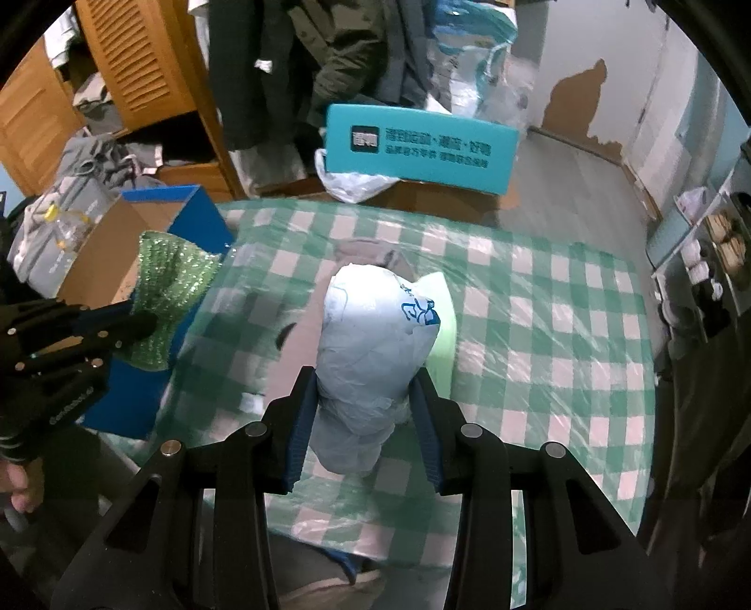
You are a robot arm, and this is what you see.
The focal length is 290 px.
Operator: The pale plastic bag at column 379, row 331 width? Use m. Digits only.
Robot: 0.04
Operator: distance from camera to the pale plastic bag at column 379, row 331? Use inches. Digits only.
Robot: 4
